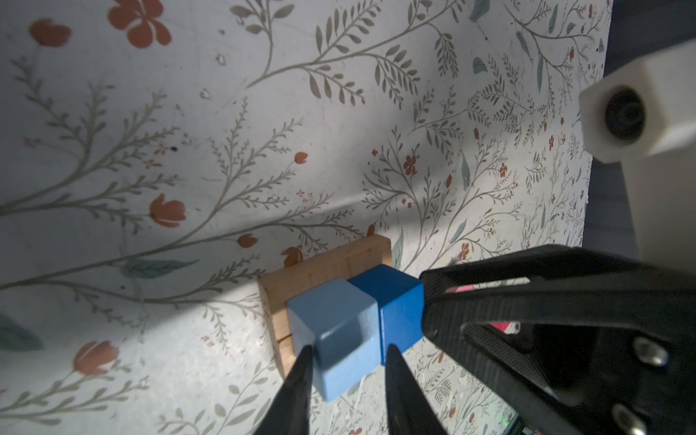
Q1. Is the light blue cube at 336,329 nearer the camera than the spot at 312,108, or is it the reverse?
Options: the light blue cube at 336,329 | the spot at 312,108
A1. the light blue cube at 336,329

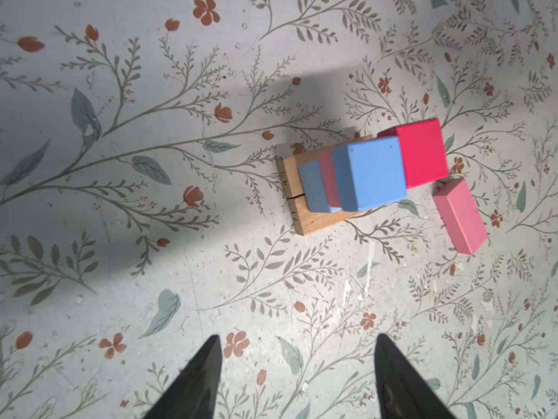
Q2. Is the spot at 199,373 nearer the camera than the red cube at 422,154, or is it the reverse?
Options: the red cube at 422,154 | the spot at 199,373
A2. the spot at 199,373

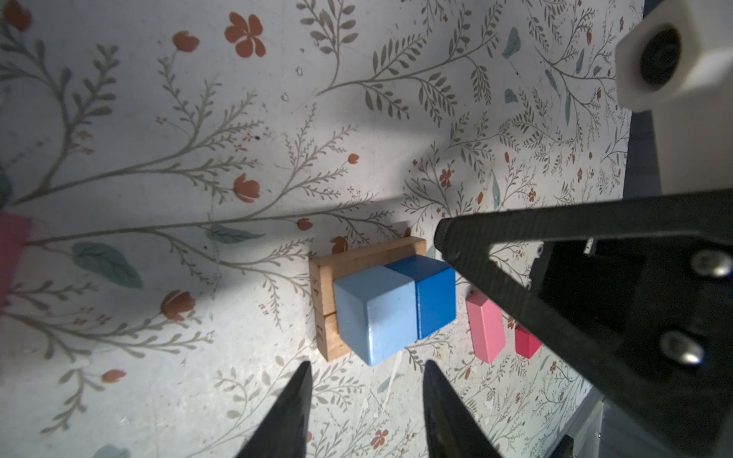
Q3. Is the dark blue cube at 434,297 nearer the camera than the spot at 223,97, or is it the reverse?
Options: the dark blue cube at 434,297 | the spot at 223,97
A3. the spot at 223,97

